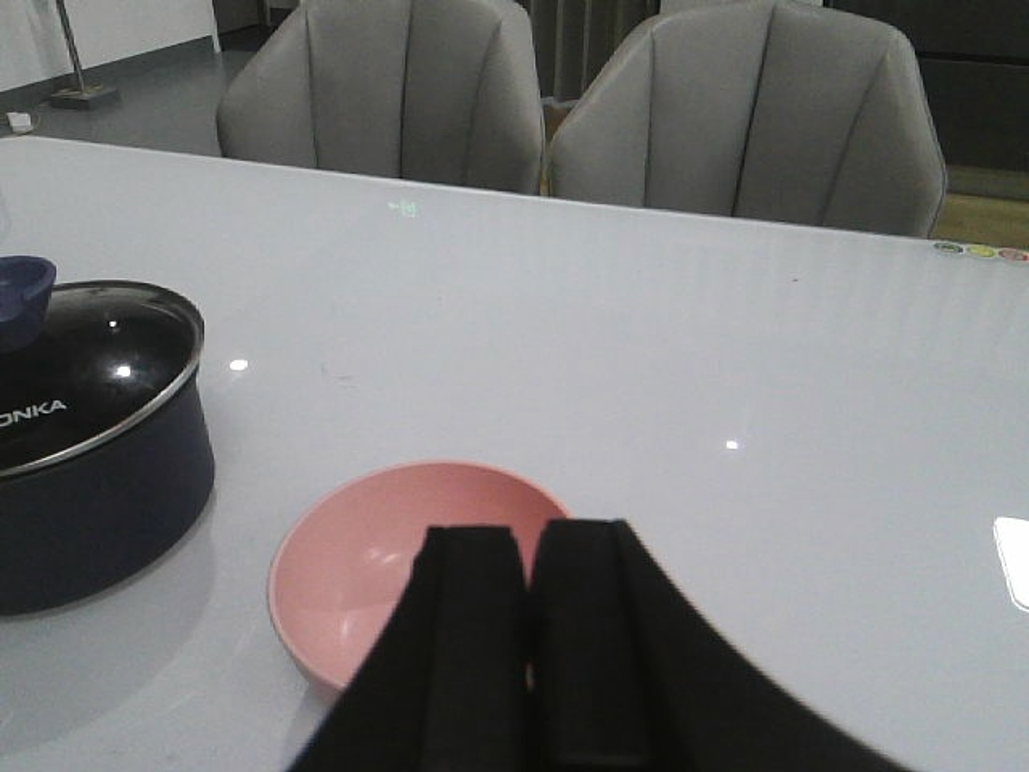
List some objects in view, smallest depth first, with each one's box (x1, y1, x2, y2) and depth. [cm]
1. black round pot: [0, 257, 214, 614], 35.6 cm
2. pink bowl: [269, 462, 568, 693], 37.0 cm
3. gray chair: [550, 0, 945, 236], 100.0 cm
4. gray chair: [217, 0, 545, 193], 110.6 cm

